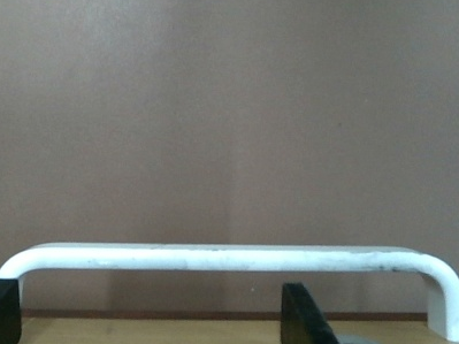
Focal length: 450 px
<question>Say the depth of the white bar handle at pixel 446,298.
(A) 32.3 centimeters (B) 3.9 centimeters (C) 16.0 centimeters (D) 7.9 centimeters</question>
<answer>C</answer>
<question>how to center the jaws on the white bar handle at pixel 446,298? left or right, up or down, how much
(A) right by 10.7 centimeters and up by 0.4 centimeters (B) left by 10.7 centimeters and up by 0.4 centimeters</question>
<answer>A</answer>
